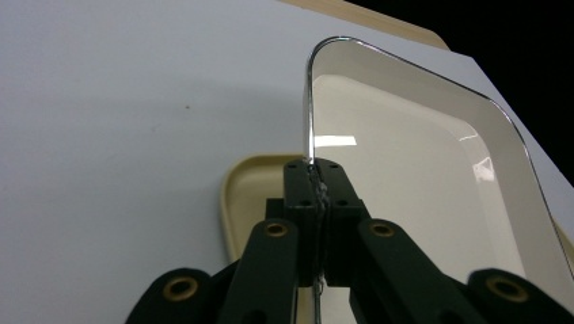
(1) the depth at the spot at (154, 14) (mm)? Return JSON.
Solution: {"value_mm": 245}
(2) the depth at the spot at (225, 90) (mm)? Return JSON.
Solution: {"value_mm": 239}
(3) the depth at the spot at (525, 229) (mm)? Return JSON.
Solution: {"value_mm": 174}
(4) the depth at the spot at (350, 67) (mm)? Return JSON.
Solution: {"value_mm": 168}
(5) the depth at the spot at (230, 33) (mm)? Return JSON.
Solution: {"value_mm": 280}
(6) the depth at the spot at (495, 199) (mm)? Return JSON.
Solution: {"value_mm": 184}
